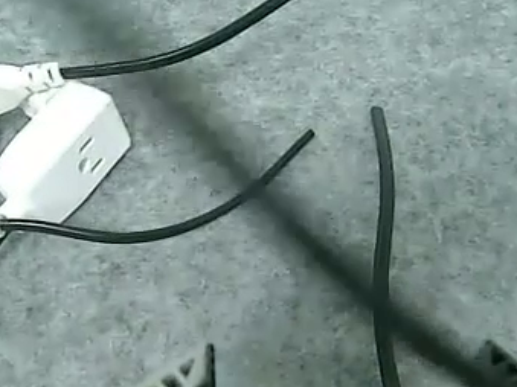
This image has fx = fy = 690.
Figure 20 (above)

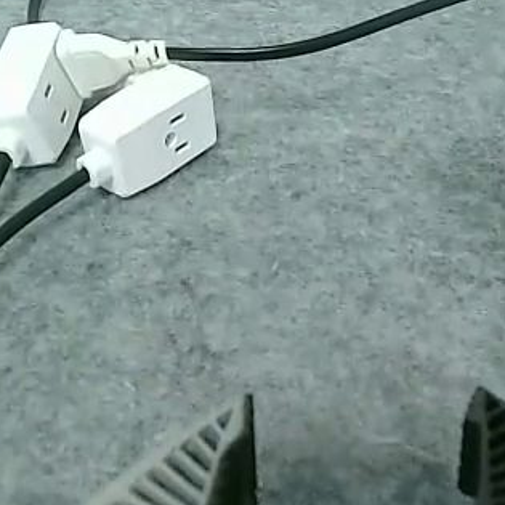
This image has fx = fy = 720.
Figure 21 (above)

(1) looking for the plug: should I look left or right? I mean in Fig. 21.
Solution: left
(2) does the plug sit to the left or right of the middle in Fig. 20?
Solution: left
